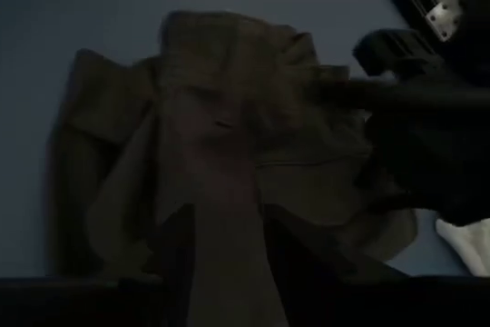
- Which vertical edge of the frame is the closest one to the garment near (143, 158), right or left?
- Left
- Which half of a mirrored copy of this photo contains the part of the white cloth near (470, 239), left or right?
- Left
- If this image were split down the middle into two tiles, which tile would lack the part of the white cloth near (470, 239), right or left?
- Left
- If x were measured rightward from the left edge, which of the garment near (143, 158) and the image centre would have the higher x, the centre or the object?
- The centre
